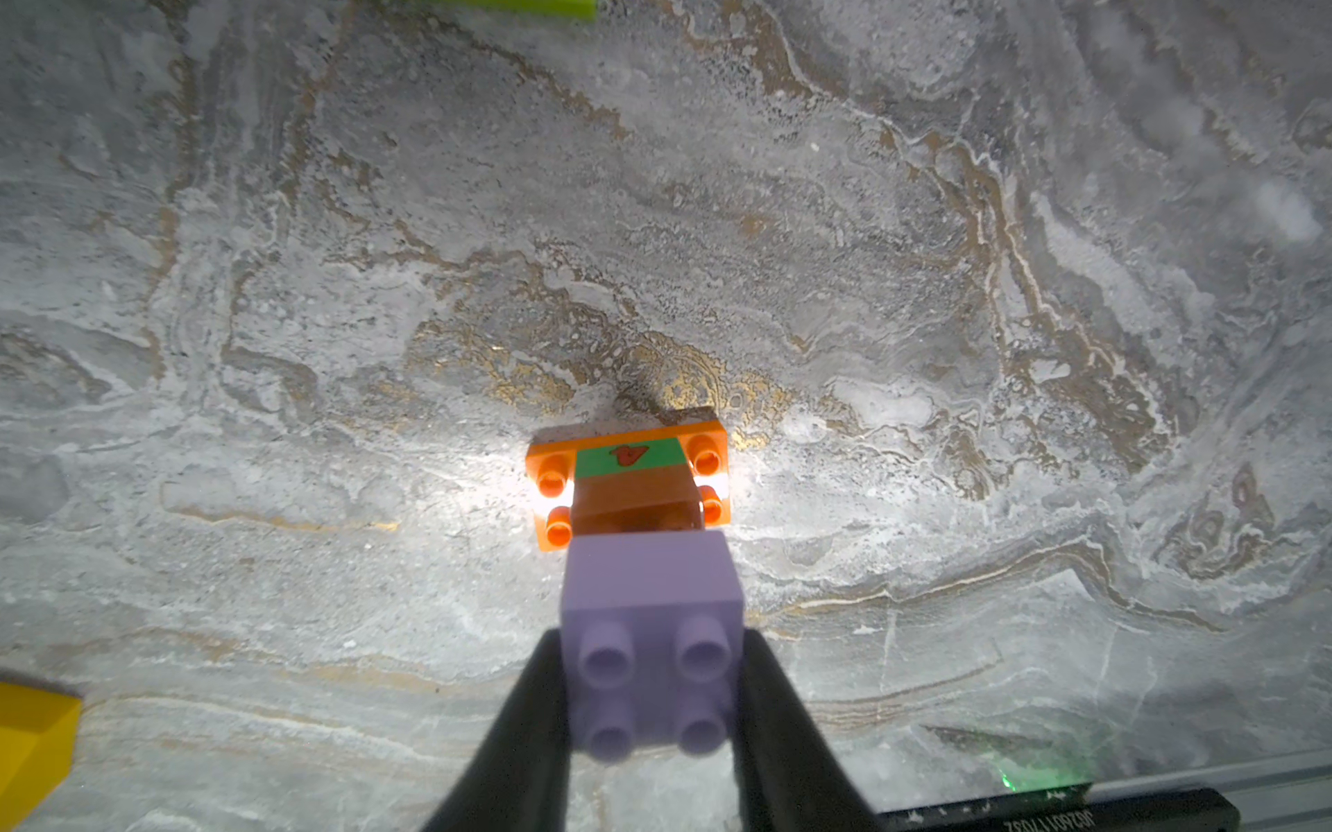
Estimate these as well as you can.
Question: is the purple brick over 20 mm wide
Answer: Yep.

